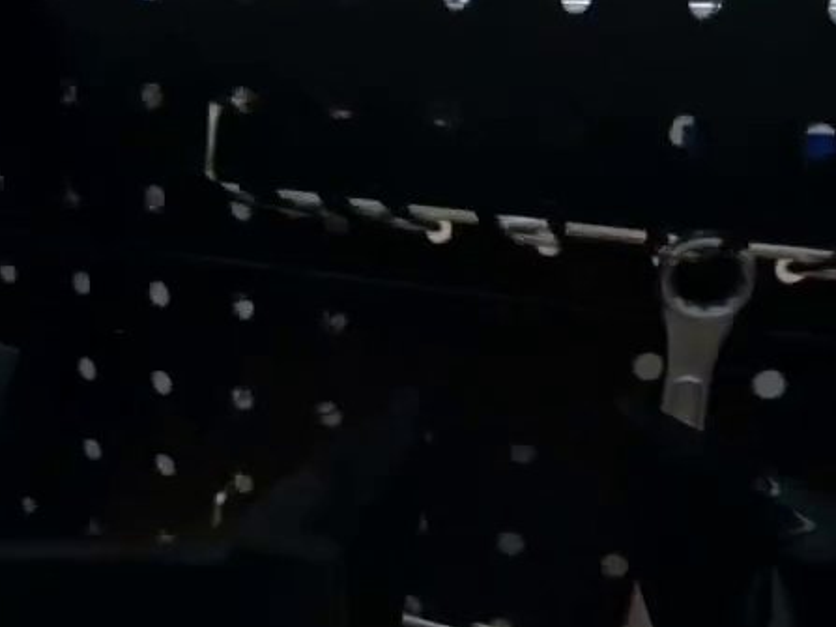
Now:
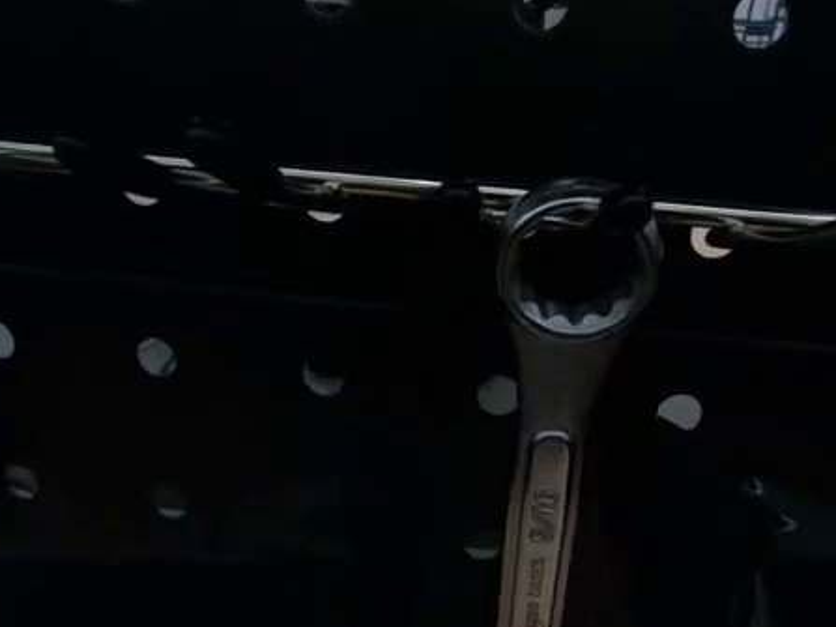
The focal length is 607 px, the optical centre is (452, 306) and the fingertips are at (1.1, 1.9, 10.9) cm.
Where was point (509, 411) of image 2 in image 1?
[655, 377]
